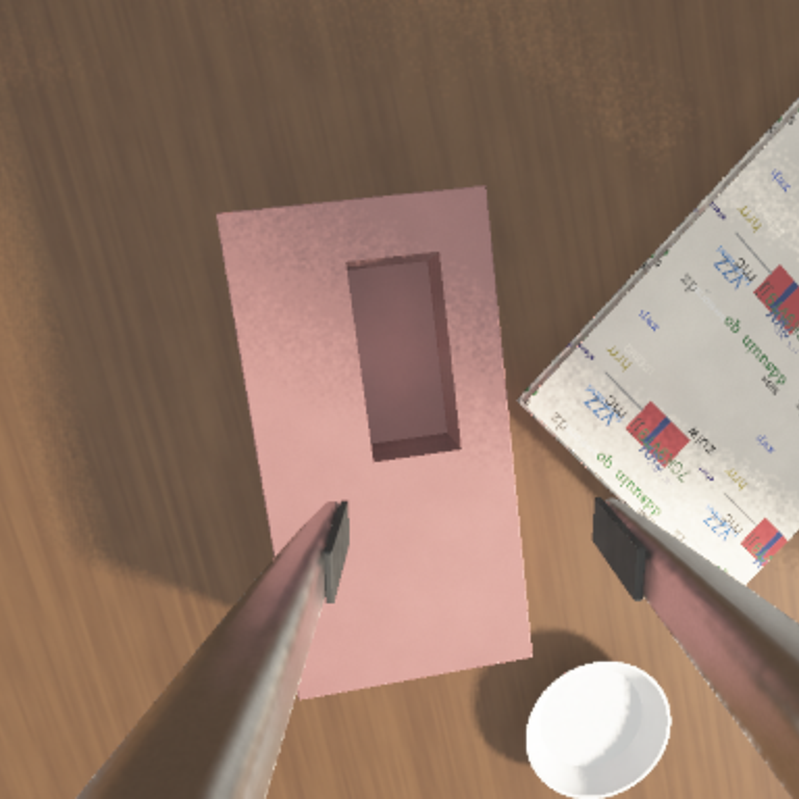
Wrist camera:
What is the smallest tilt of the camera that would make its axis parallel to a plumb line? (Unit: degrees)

9

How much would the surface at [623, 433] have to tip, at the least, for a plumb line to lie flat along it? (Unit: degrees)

90

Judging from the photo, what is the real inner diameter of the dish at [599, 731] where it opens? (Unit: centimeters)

7.0

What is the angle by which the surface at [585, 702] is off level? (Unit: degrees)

0

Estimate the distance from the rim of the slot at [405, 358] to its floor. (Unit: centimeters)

3.2

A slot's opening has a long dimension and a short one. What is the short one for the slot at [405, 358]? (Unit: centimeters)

3.3

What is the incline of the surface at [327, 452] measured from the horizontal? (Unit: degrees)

0

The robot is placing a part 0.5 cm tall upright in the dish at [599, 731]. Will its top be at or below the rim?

yes

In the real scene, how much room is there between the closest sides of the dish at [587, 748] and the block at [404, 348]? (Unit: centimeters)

4.2

